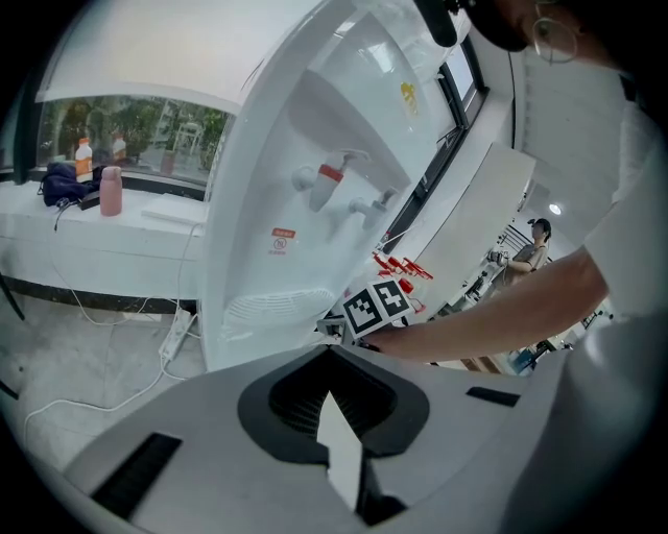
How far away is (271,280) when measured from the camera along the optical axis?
25.2cm

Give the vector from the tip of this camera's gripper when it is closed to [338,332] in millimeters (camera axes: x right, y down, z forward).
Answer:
(6, 73, 188)

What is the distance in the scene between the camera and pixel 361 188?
23.2cm

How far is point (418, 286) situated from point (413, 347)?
1015 millimetres

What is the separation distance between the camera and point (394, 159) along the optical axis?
0.602 feet

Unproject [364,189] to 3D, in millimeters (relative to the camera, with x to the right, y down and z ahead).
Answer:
(54, -128, 237)

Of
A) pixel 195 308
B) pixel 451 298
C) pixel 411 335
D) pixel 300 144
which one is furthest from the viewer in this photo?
pixel 451 298

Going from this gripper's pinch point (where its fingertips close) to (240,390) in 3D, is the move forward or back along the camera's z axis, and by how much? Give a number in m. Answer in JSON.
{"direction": "back", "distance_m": 0.058}

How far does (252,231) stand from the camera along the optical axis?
17.8 cm

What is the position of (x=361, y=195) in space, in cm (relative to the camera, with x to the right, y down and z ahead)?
(4.9, -11.9, 24.2)

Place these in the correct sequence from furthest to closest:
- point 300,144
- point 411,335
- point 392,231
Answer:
point 392,231, point 411,335, point 300,144

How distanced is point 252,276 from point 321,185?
0.164 meters

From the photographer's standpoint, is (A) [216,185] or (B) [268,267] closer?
(A) [216,185]

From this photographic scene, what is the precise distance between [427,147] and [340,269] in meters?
0.285

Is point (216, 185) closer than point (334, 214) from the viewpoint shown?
Yes

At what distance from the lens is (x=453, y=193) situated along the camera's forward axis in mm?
1063

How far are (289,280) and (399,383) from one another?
0.804 feet

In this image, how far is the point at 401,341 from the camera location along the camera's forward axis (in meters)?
0.211

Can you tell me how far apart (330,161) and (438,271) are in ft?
4.447

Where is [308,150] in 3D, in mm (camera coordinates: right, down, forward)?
(-26, -131, 151)

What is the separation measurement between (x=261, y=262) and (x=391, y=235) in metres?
1.444

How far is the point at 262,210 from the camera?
0.169 meters

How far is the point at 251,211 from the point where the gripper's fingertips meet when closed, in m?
0.162

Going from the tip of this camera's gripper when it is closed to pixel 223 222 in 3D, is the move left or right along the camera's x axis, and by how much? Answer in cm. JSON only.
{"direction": "left", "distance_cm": 10.3}

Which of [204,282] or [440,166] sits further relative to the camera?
[440,166]

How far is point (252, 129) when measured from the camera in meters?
0.086

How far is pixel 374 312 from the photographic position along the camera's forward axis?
20.6 centimetres
